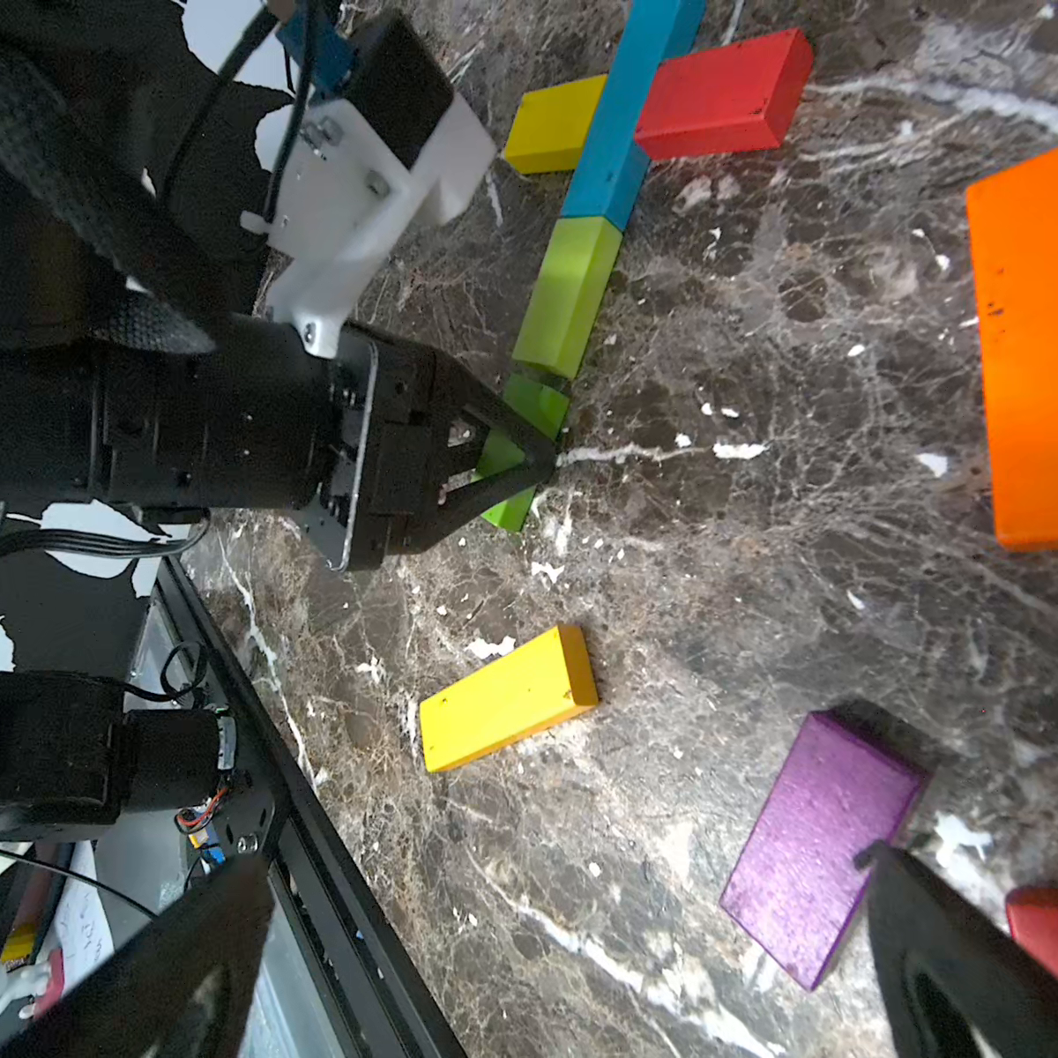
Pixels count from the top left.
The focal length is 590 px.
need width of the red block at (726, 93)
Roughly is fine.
4 centimeters
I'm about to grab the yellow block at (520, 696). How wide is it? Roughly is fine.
3 centimeters
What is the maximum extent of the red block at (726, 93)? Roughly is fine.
6 centimeters
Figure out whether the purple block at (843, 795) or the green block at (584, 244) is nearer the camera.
the purple block
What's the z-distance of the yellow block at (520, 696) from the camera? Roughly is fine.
23 centimeters
